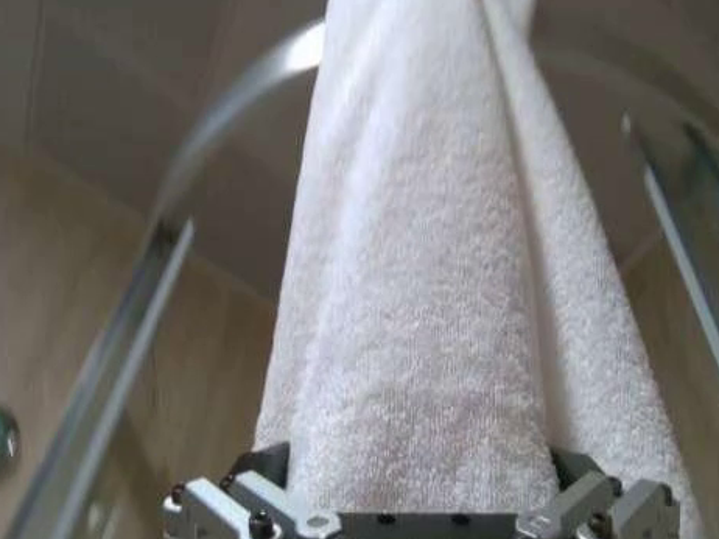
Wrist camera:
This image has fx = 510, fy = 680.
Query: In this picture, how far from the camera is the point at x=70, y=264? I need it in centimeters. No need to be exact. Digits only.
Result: 106
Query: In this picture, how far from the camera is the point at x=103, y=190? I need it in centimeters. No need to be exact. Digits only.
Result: 117
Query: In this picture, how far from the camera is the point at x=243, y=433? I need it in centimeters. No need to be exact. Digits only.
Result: 109
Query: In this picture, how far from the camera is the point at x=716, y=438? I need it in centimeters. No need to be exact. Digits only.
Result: 79
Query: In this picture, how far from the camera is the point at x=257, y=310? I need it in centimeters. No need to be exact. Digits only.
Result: 126
